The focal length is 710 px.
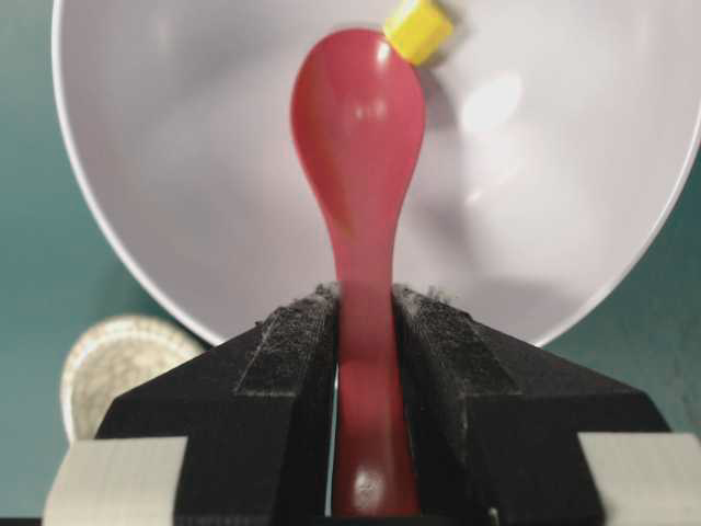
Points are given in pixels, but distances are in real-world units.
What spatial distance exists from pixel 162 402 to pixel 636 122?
0.468 ft

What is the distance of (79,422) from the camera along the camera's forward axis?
0.262m

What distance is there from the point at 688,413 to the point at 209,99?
0.621ft

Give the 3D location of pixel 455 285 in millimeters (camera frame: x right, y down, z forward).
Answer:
(31, 3, 205)

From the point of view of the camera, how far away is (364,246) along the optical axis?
16.3 cm

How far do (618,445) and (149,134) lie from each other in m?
0.167

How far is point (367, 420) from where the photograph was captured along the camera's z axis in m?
0.142

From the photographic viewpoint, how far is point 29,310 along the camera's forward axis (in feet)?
0.937

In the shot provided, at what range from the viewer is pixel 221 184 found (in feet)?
0.719

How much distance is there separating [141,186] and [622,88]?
0.134m

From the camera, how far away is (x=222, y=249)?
21.1cm

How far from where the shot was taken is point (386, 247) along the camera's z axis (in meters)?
0.162

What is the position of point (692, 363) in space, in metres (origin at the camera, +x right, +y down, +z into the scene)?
(0.116, 0.030, 0.237)

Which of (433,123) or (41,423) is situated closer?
(433,123)

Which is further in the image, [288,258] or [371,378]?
[288,258]

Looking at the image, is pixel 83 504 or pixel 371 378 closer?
pixel 83 504

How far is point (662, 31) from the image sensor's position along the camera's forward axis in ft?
0.558

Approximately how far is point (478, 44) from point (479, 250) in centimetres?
6.5

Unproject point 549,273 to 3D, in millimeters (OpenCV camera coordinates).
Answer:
(54, 0, 188)

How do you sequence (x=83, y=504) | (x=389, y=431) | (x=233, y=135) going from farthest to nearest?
(x=233, y=135)
(x=389, y=431)
(x=83, y=504)

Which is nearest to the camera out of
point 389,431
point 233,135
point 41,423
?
point 389,431

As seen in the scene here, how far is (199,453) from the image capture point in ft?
0.258

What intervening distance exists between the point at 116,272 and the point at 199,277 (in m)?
0.085
